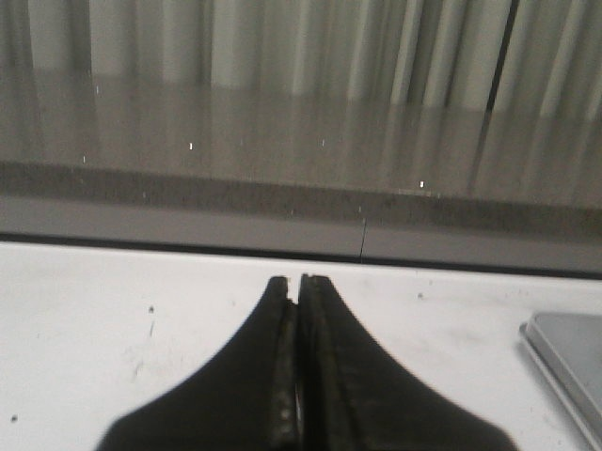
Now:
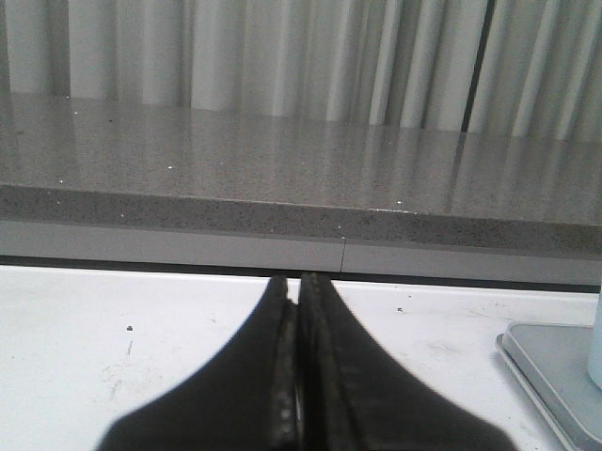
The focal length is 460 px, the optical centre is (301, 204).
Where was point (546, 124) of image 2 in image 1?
[576, 104]
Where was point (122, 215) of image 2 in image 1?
[144, 194]
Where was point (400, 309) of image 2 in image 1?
[420, 296]
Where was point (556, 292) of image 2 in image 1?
[582, 280]
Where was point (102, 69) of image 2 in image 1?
[122, 46]
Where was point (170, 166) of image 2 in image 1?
[191, 145]
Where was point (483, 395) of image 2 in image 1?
[505, 384]
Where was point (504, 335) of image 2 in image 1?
[528, 325]
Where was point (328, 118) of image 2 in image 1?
[350, 97]
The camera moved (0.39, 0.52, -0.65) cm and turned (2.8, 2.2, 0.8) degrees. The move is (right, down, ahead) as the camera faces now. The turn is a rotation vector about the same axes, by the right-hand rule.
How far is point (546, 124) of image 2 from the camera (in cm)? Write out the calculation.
Same point in image 1: (576, 104)
Lens distortion: small
Without the rotation = (576, 104) rotated by (-2.8, -2.2, -0.8) degrees = (549, 126)
Parallax in x = 549 - 546 = 3 px, too small to triangulate
Depth: about 120.8 cm
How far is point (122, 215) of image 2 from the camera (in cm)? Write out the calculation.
Same point in image 1: (144, 194)
Lens distortion: small
Without the rotation = (144, 194) rotated by (-2.8, -2.2, -0.8) degrees = (124, 219)
Parallax in y = 219 - 215 = 4 px, too small to triangulate
Depth: about 51.8 cm
